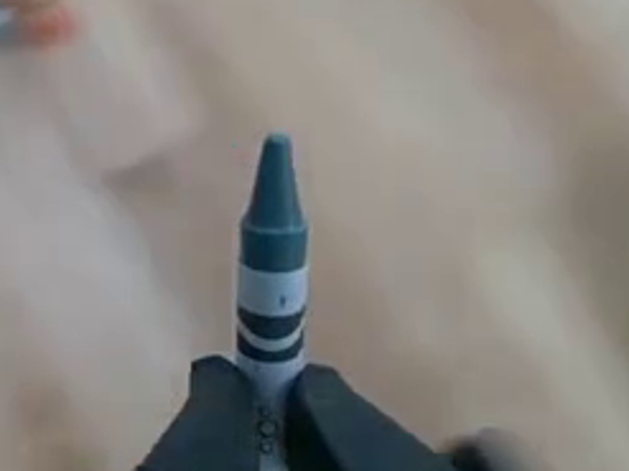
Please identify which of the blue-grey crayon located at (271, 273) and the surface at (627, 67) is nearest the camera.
the blue-grey crayon located at (271, 273)
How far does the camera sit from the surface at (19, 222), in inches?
9.9 in
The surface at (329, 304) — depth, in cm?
26.3 cm
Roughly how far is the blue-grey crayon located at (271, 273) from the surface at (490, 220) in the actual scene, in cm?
19.0 cm
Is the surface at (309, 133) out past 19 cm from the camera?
yes
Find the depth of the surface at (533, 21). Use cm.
28.9 cm
